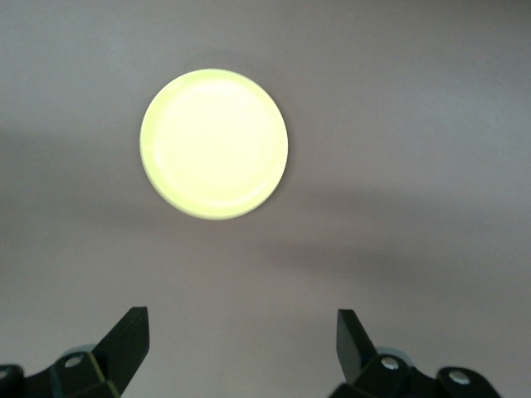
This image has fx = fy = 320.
- Estimate the yellow plate at (214, 137)'s real width, not how big it looks in the image. Give it in cm. No need to be exact. Say it as you would aloud.
- nineteen centimetres
